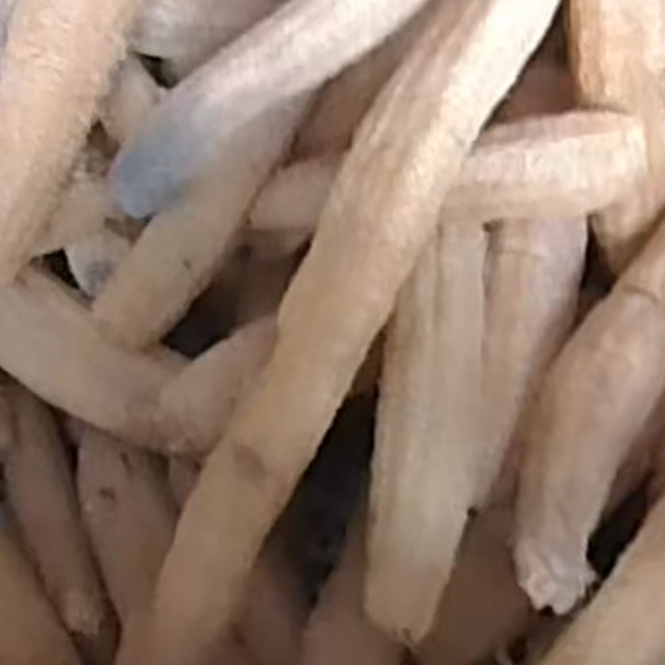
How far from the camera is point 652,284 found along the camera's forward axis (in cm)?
80.2

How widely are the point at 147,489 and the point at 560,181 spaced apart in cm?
38.5

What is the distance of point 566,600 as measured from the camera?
713 millimetres

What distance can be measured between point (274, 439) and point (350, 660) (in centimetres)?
16.0

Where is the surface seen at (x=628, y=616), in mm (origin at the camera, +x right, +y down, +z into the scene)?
(165, 158, 709)

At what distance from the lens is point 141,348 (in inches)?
33.24

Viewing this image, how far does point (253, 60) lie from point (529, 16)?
18.1 centimetres

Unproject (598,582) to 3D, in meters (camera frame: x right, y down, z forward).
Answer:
(0.152, 0.142, 0.721)

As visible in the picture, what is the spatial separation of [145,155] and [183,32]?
155 mm

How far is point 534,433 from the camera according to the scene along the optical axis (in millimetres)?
769

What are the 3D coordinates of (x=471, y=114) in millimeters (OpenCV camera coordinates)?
(85, -135, 714)

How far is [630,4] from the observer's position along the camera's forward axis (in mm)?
720

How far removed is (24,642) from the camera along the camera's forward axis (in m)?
0.834

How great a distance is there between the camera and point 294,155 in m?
0.896

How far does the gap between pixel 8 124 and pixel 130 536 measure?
1.049 ft

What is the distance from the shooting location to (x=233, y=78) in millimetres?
768

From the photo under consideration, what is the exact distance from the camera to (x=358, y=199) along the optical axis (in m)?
0.712
